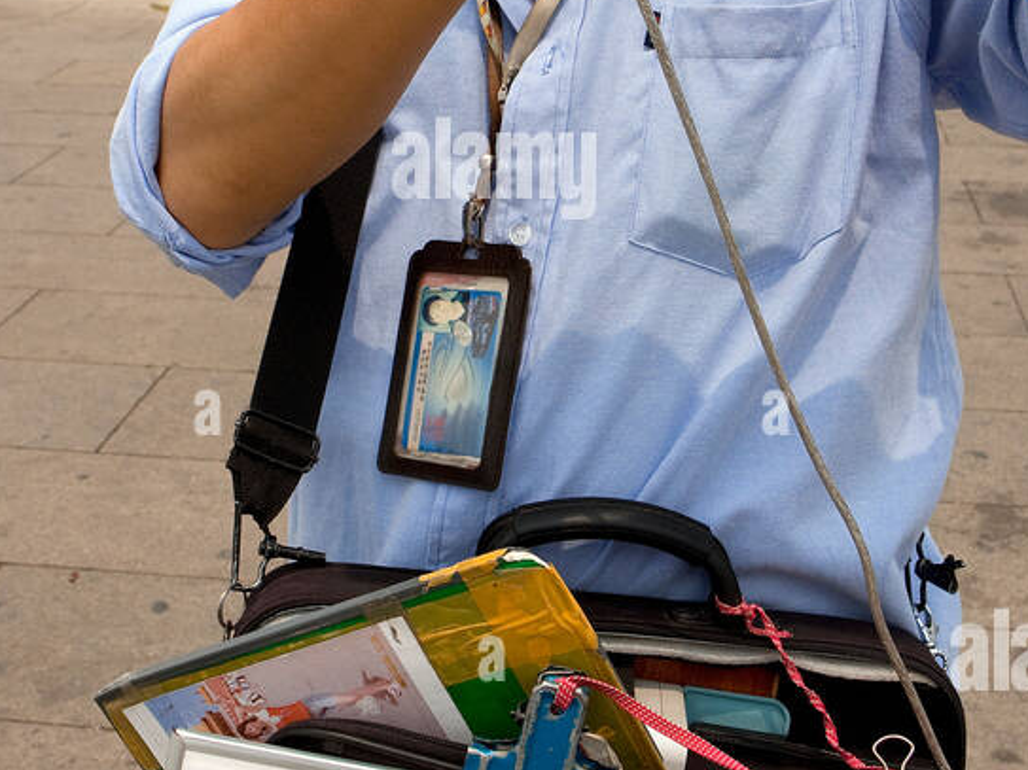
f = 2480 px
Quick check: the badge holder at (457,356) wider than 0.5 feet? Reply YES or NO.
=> NO
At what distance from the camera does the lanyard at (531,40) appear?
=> around 4.2 feet
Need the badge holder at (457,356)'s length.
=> around 0.6 feet
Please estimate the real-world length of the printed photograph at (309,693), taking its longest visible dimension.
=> around 0.5 feet
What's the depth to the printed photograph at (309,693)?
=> around 3.9 feet
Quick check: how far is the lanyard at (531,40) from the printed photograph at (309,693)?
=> around 1.2 feet
